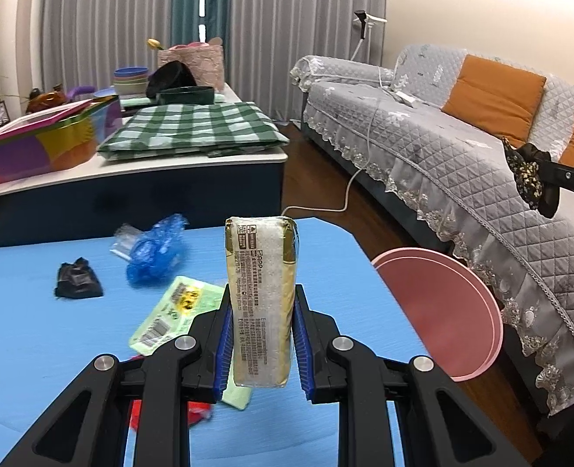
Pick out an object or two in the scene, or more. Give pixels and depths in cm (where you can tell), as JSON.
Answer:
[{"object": "green wrapper", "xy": [173, 311], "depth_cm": 22.1}, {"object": "blue table", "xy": [24, 333]}, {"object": "crumpled blue bag", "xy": [156, 253], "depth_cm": 26.7}, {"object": "white counter", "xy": [133, 168], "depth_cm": 29.3}, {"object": "black scrap", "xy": [78, 278], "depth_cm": 24.0}]

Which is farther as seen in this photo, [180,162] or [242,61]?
[242,61]

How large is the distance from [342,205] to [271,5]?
1715mm

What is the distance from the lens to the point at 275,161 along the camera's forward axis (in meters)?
0.34

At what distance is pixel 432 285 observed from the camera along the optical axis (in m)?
0.44

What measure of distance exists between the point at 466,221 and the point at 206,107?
687mm

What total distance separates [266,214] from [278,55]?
1.96 m

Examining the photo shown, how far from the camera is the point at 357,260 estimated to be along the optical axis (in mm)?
348

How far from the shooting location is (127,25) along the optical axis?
1272mm

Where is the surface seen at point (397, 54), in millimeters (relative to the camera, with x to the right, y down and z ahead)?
(943, -1448, 1719)

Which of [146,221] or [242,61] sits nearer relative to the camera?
[146,221]

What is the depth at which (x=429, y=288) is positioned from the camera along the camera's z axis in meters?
0.45

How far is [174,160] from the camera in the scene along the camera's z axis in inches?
12.38

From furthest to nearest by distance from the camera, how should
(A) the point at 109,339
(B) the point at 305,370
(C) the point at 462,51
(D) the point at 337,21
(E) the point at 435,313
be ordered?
(D) the point at 337,21 → (C) the point at 462,51 → (E) the point at 435,313 → (A) the point at 109,339 → (B) the point at 305,370

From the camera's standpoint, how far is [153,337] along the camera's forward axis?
200 mm

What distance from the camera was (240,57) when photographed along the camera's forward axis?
1.73 m

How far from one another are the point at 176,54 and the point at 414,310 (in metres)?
0.93

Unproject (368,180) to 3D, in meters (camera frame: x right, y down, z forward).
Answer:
(0.337, -0.213, 1.058)
